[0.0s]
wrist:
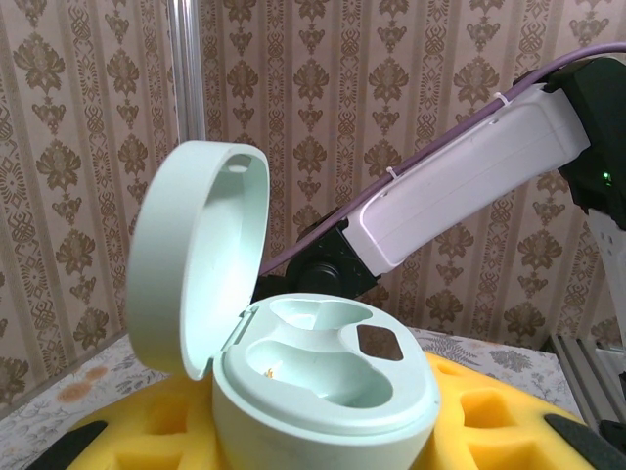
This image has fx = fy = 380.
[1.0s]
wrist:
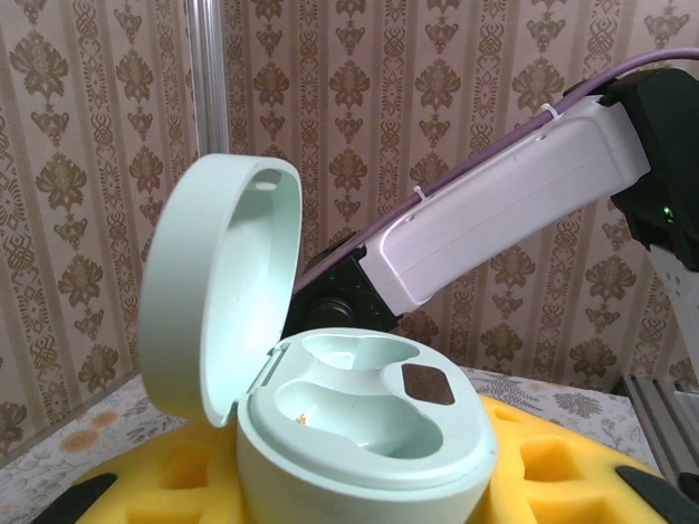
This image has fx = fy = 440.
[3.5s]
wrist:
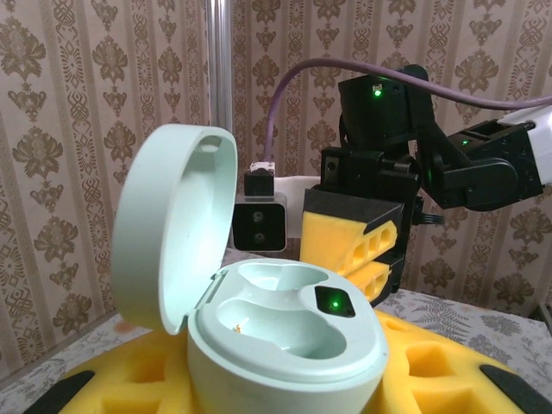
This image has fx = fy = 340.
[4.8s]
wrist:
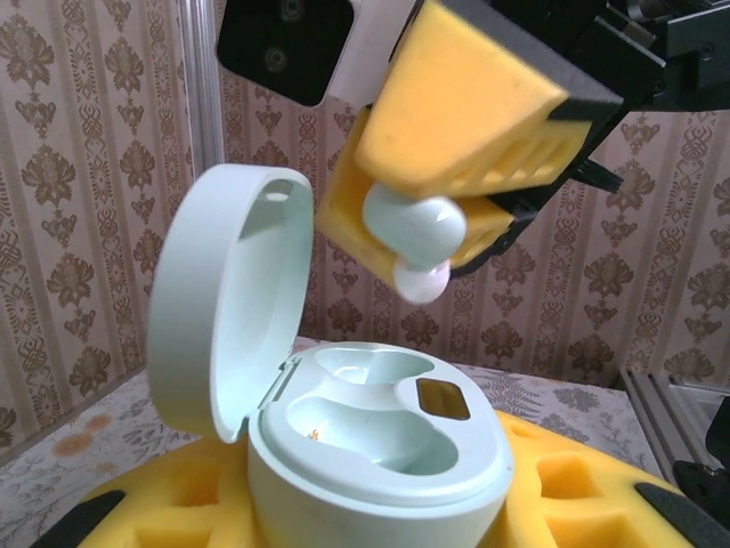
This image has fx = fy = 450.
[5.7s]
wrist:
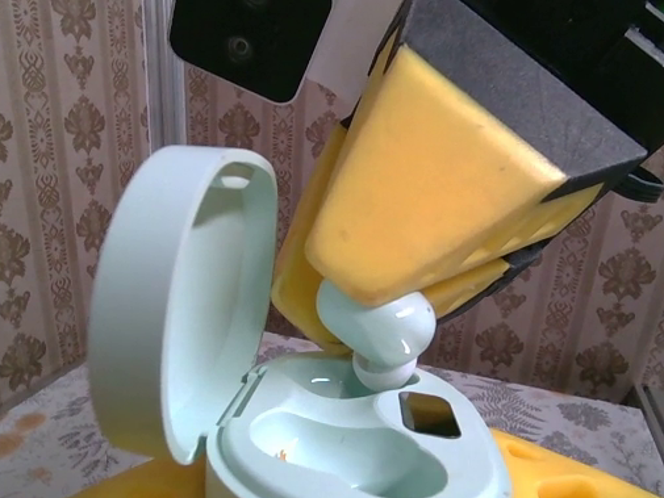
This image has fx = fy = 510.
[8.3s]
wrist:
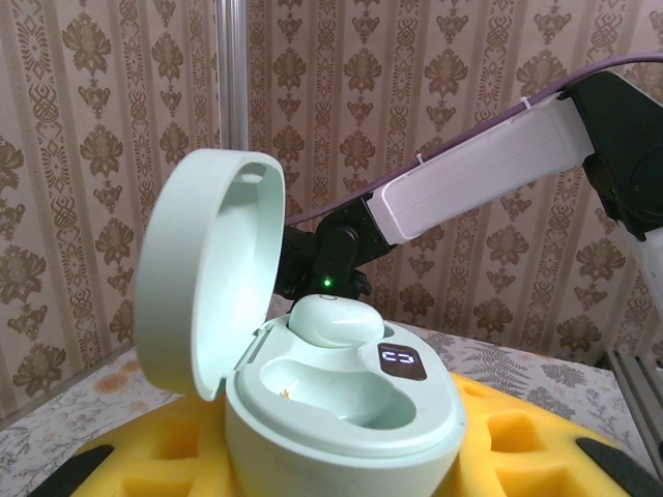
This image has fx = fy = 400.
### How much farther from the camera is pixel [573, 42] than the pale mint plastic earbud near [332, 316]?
That's about 19.4 inches.

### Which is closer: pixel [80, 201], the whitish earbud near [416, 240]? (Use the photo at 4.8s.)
The nearer one is the whitish earbud near [416, 240].

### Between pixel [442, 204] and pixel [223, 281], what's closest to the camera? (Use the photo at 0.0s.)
Going with pixel [223, 281].

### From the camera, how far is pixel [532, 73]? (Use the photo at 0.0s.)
About 10.9 inches.

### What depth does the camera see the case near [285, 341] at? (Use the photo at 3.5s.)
Close to 3.1 inches.

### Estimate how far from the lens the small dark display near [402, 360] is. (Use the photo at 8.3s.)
It's roughly 3.0 inches from the lens.

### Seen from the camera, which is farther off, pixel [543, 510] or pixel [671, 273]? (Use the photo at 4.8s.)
Pixel [671, 273] is the farther one.

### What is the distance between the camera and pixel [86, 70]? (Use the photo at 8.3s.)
Roughly 20.6 inches from the viewpoint.

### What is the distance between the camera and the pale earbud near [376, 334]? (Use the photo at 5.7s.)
3.3 inches from the camera.

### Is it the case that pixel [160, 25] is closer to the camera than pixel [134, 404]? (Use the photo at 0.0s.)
no

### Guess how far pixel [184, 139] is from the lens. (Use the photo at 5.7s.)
Estimated at 31.7 inches.

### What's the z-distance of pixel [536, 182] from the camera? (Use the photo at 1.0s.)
Approximately 10.3 inches.

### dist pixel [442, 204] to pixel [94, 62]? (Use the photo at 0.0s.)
Close to 22.8 inches.

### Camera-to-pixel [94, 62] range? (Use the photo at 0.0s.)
I'd say 22.8 inches.

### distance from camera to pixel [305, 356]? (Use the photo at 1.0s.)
I'd estimate 3.3 inches.

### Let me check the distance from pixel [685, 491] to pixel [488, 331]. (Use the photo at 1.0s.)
It comes to 12.9 inches.

